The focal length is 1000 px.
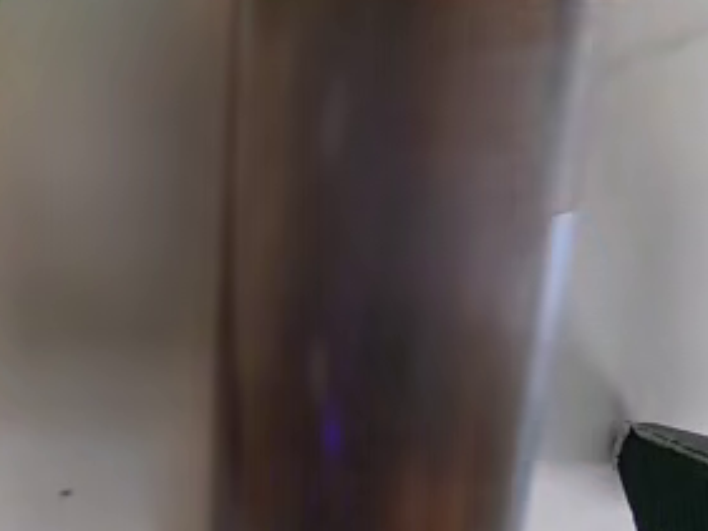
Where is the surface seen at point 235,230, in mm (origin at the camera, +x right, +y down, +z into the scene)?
(-10, -3, 84)

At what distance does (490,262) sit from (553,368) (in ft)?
0.089

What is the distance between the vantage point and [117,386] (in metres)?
0.098

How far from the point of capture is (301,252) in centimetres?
8.0

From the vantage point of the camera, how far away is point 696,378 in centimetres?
10.8

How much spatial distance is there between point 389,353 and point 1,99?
4.1 cm

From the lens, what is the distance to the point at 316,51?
76mm

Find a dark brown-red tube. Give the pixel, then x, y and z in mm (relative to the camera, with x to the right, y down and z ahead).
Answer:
[389, 456], at (3, 16, 83)

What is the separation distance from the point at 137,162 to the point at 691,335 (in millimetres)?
58

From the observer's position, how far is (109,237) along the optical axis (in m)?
0.093

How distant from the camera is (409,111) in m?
0.076

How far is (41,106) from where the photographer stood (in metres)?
0.088

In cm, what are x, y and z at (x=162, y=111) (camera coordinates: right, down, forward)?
(-1.7, -1.4, 9.0)

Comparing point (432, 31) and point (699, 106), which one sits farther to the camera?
point (699, 106)

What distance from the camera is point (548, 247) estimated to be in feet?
0.286

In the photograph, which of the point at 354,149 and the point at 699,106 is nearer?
the point at 354,149

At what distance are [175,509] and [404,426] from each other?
3.3 cm
